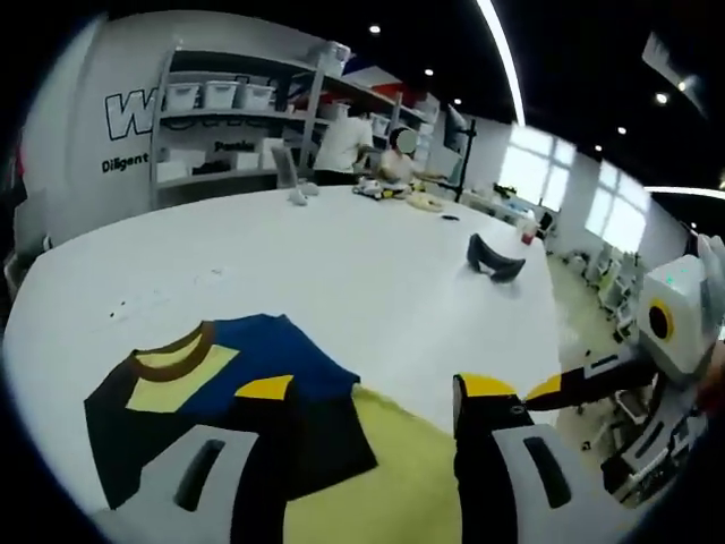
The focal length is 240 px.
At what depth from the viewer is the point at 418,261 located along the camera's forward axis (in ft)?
1.925

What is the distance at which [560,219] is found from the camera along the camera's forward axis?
3986 mm

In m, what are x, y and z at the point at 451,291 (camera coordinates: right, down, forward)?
(0.175, 0.042, 0.480)

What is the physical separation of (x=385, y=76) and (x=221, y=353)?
15.475 feet

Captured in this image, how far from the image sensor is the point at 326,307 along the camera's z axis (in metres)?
0.368

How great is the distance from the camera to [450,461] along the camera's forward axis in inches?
6.88

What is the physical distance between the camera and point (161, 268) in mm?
351

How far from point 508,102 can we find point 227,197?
18.408 ft

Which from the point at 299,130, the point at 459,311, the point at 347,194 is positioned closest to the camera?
the point at 459,311

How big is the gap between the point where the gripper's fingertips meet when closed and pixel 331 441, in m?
0.129

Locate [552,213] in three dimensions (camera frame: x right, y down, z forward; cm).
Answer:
(411.9, -129.4, 408.7)

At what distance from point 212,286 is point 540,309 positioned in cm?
70.8

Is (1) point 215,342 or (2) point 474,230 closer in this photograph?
(1) point 215,342

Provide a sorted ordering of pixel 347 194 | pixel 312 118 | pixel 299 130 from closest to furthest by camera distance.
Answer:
pixel 347 194, pixel 312 118, pixel 299 130

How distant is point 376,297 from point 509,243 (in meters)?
0.859

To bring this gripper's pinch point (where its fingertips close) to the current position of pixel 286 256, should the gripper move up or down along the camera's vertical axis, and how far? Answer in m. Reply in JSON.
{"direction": "up", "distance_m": 0.082}

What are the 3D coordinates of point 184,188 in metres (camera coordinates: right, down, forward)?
(-1.754, -0.791, 1.695)

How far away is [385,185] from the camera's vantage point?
1192mm

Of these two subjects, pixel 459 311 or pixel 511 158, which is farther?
pixel 511 158

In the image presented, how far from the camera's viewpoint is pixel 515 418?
2.40 inches

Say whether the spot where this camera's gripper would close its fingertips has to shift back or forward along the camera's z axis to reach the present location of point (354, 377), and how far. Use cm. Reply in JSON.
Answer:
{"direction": "forward", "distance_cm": 12.4}

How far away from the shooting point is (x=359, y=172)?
3.137 meters

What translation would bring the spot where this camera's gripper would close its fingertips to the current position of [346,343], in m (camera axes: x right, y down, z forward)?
(-0.026, 0.045, 0.183)

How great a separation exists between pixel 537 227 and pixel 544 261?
0.299 meters

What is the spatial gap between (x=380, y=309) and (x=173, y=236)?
55.4cm

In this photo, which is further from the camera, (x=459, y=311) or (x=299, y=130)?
(x=299, y=130)

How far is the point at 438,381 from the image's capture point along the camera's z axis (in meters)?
0.274
